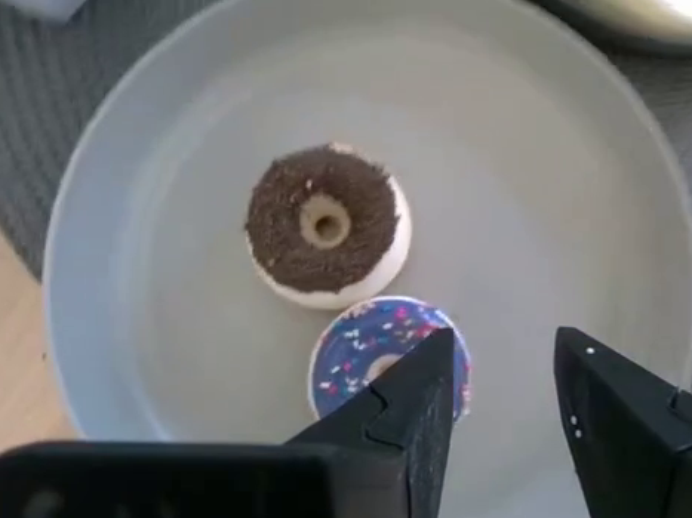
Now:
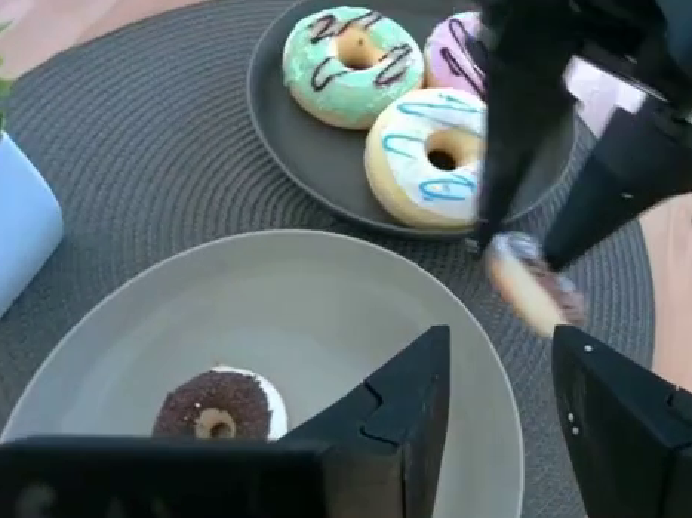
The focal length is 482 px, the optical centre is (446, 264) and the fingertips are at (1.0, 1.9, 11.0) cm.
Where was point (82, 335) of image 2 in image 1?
[153, 74]
